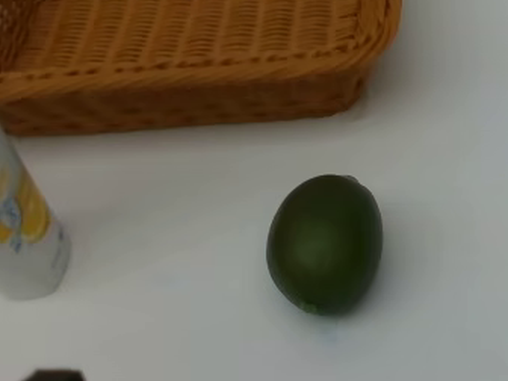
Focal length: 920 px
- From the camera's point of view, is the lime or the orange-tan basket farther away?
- the orange-tan basket
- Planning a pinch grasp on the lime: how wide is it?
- 0.06 meters
